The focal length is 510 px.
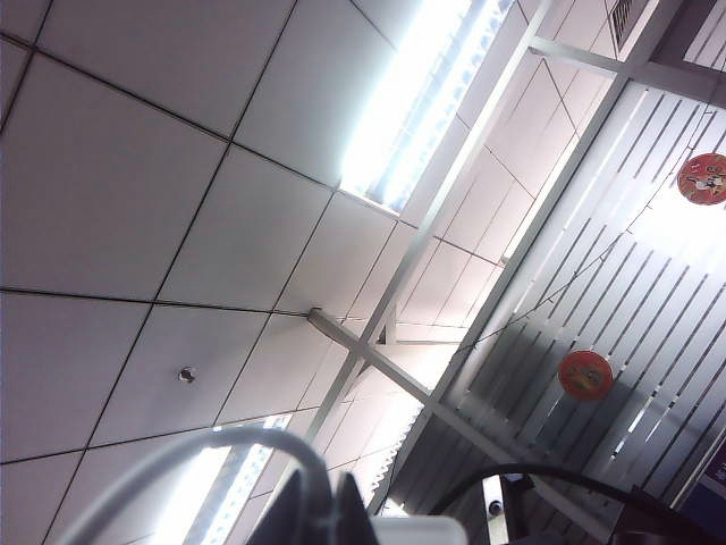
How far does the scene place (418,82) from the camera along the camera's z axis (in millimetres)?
2050

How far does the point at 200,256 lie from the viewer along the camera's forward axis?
5.420 feet

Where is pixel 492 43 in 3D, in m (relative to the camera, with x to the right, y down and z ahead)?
(0.538, -1.032, 2.322)

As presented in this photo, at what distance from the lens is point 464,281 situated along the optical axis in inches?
129.46

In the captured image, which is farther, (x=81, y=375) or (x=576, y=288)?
(x=576, y=288)

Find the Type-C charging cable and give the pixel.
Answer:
[170,463]

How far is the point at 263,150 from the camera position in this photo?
64.56 inches

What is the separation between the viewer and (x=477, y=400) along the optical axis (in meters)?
1.913

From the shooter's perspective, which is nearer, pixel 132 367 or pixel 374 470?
pixel 132 367

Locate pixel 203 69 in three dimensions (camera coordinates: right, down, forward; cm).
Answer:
(-44.7, -53.8, 136.6)

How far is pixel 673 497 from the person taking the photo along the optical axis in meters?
1.549

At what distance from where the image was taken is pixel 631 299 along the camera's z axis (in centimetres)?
168.9

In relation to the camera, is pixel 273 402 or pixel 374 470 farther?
pixel 374 470

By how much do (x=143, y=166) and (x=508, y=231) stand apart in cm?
255.8

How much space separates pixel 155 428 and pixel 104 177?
3.258ft

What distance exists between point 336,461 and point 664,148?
2337 mm

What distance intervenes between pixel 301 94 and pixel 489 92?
1184 mm

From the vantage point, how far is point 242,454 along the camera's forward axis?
7.845 feet
